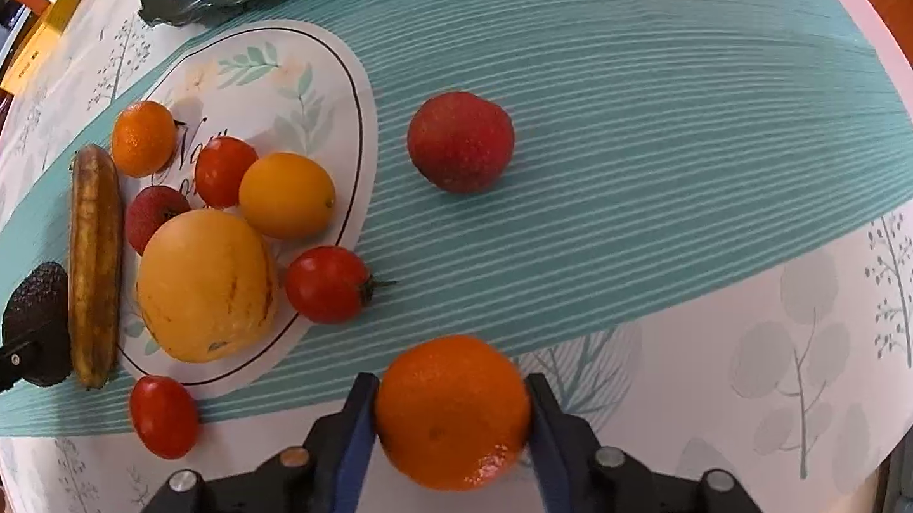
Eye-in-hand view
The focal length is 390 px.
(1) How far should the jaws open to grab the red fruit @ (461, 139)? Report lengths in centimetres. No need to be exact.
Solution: 3cm
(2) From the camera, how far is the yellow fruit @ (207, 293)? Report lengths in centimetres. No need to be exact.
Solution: 10cm
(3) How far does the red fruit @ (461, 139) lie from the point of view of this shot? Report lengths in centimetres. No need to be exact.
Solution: 11cm
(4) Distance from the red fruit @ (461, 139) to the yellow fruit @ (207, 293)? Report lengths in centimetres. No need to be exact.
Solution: 9cm
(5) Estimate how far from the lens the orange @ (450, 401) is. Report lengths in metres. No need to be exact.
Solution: 0.10m
